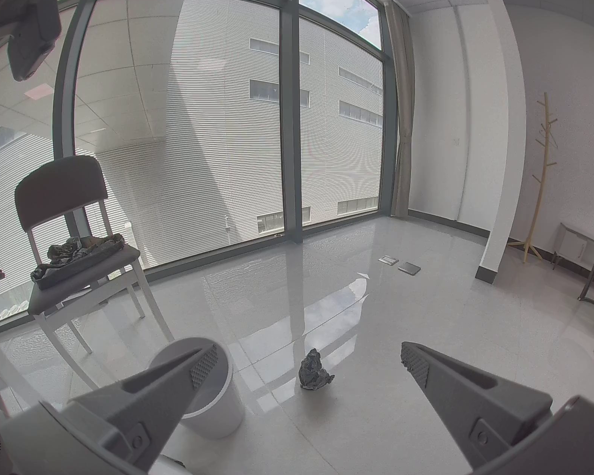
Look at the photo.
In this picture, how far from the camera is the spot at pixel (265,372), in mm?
about 571 mm
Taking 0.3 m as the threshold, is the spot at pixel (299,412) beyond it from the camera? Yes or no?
yes
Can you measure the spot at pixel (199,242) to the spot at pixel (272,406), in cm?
about 116.1 cm
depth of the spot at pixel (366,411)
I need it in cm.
about 41.2 cm
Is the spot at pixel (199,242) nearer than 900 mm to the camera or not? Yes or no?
no
